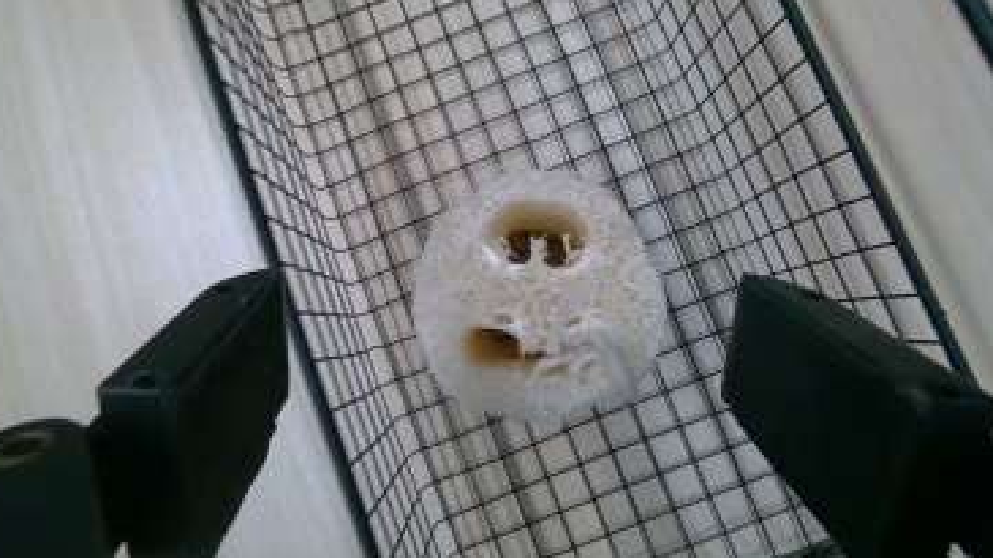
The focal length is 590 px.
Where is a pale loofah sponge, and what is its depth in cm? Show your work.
Location: (540, 298)
Opposite edges: (416, 331), (648, 261)
Size in the image = √((648 − 416)² + (331 − 261)²) = 242 px
Physical size ≈ 5.8 cm
Distance = focal length × physical size ÷ size in the image = 590 × 5.8 ÷ 242 = 14.1 cm
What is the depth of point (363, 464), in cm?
21.9
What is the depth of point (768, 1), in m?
0.225
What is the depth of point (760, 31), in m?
0.224
